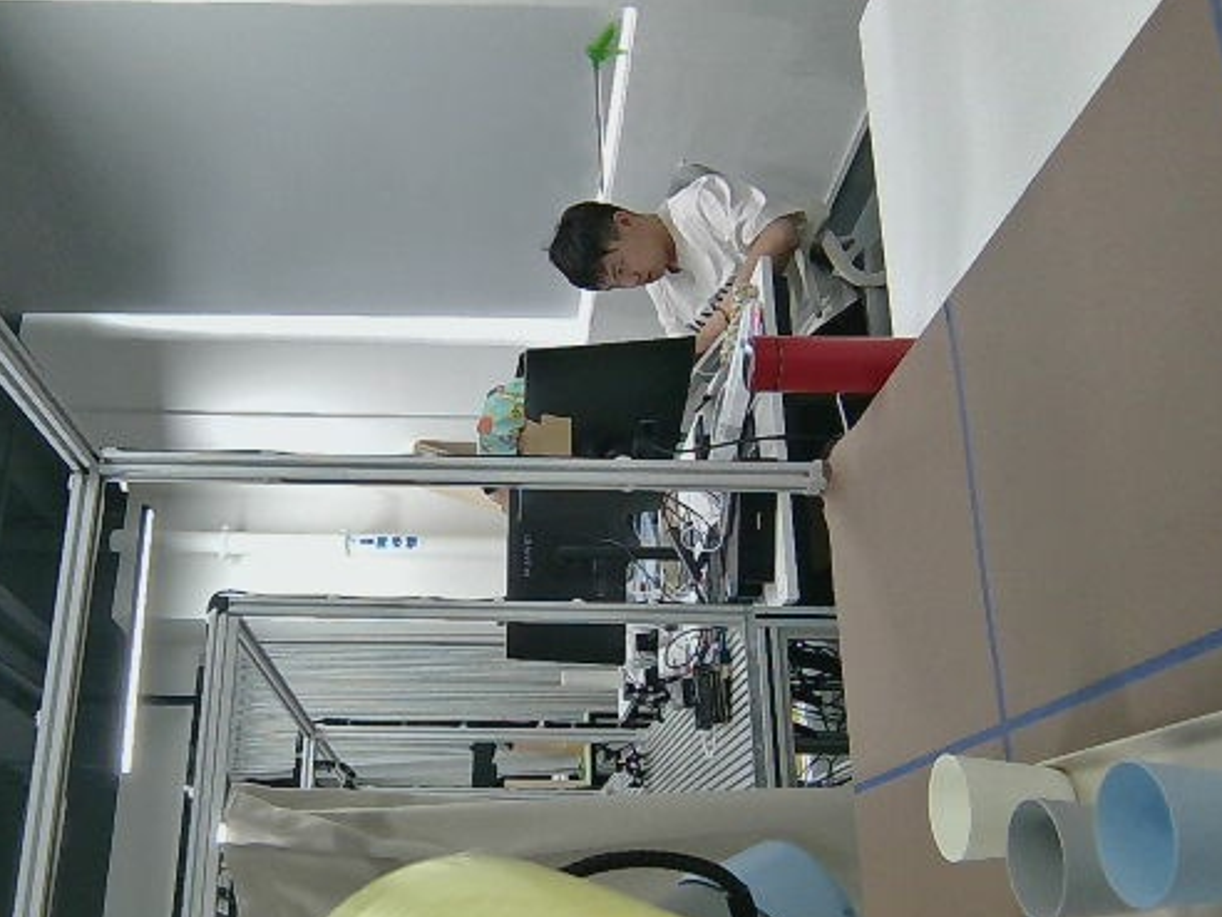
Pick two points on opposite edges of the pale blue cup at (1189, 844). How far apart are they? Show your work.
Real size ≈ 6.6 cm
Edge pixels: (1189, 769), (1189, 903)
Size in pixels = 903 - 769 = 134 px
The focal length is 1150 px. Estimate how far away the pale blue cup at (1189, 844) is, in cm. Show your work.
Depth = focal length × real size / size in pixels = 1150 × 6.6 / 134 = 56.6 cm
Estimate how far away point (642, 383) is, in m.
2.235
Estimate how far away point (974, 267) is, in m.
1.003
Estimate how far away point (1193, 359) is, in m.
0.690
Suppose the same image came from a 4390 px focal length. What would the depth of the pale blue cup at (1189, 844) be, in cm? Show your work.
Depth = focal length × real size / size in pixels = 4390 × 6.6 / 134 = 216.2 cm
